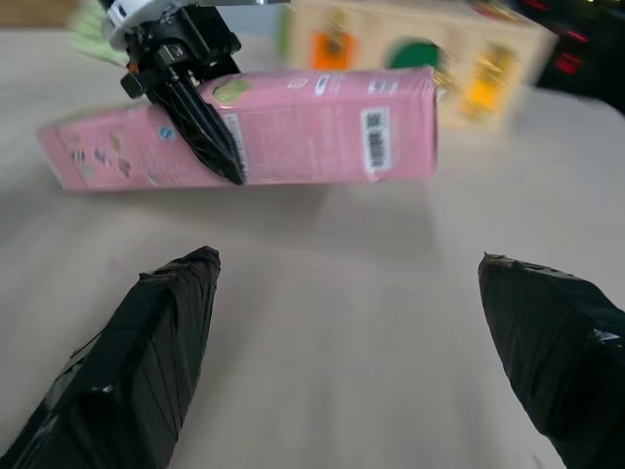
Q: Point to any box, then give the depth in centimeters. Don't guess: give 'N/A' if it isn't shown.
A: x=312, y=128, 22 cm
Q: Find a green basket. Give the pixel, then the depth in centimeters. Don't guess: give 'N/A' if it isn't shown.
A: N/A
